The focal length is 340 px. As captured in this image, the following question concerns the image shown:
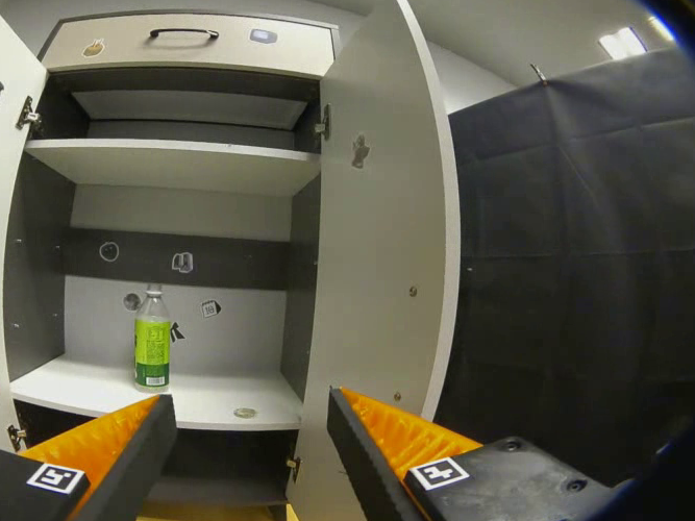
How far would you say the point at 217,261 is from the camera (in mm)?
641

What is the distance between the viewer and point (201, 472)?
507 millimetres

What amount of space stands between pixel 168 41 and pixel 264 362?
737 millimetres

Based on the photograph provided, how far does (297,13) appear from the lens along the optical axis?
138.3 cm

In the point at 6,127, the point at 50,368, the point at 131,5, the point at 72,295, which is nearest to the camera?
the point at 6,127

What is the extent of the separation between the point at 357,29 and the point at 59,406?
2.374 feet

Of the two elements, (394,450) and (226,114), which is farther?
(226,114)

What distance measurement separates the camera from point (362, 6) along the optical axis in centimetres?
156.0

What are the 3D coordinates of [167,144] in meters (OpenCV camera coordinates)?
(-0.246, -0.191, 0.394)

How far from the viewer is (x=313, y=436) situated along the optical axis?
415mm

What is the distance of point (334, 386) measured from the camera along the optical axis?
0.379 metres

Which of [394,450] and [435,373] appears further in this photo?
[435,373]

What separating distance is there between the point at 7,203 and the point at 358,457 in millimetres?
523

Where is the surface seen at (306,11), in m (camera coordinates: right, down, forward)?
(-0.084, -1.606, 1.415)

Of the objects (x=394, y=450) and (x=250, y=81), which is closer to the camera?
(x=394, y=450)

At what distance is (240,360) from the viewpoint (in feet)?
2.171

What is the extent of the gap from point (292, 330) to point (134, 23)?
723 millimetres

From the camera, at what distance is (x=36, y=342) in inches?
14.80

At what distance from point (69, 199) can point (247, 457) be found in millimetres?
755

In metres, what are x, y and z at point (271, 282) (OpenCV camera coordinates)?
(-0.159, 0.054, 0.689)

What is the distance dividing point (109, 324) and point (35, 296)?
7.39 inches

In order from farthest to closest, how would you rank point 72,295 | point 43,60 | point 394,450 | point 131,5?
1. point 131,5
2. point 72,295
3. point 43,60
4. point 394,450

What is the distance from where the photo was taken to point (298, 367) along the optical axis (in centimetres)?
58.1
